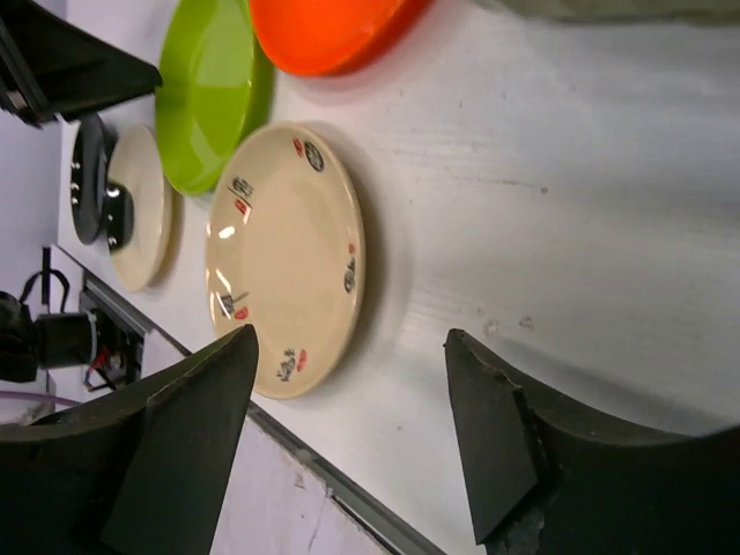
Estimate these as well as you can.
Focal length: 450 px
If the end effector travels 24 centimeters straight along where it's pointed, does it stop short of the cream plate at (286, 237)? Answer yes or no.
no

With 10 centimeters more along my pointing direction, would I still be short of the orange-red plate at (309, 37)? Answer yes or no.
yes

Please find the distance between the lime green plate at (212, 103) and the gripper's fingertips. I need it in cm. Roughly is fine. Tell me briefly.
The fingertips are 25 centimeters from the lime green plate at (212, 103).

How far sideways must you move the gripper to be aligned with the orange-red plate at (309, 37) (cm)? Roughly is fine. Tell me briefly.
Around 3 centimeters left.

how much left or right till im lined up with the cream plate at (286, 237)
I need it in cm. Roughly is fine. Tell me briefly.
That's 4 centimeters left.

